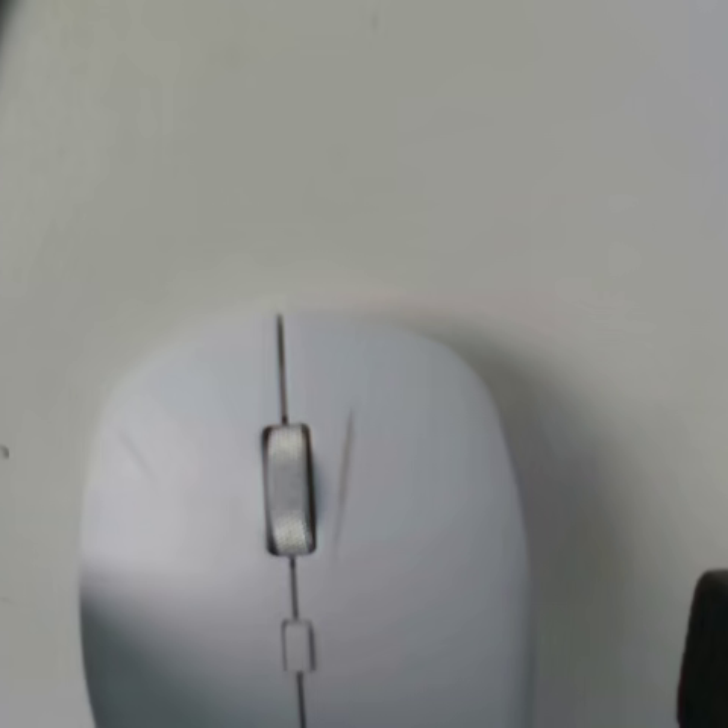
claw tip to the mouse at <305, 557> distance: 7 mm
